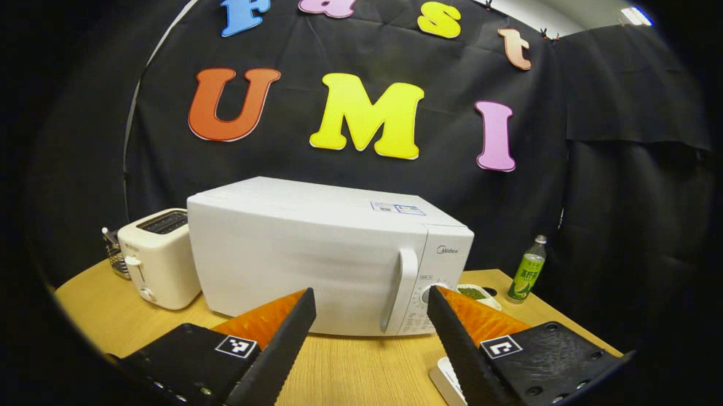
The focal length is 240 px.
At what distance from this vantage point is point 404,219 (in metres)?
0.296

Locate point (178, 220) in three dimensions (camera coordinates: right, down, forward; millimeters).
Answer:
(-347, 42, 342)

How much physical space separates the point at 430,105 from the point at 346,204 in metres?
0.560

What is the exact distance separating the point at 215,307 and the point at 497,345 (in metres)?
0.395

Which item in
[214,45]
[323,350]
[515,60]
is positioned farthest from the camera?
[515,60]

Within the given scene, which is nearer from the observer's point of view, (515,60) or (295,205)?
(295,205)

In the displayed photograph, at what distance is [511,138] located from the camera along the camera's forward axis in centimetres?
68.1

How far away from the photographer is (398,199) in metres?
0.450

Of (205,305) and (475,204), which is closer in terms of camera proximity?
(205,305)

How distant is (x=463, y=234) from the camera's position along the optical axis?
27.3 cm

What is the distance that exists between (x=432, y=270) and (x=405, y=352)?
0.175 m

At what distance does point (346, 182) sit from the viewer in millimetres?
709

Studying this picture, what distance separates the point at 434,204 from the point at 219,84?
844 mm

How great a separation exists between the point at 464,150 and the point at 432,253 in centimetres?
54.8

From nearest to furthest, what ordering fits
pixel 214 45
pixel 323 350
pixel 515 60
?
pixel 323 350 → pixel 214 45 → pixel 515 60

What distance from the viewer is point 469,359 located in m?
0.065

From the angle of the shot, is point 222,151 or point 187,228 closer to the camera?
point 187,228

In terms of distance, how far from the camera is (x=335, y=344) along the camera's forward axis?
30.5 centimetres

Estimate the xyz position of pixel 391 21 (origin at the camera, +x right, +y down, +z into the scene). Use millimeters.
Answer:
(95, -749, 597)

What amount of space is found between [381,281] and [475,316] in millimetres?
196

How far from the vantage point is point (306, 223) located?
0.844 ft

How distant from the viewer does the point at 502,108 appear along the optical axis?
655 millimetres

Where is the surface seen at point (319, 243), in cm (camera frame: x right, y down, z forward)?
(-4.9, 5.4, 26.4)
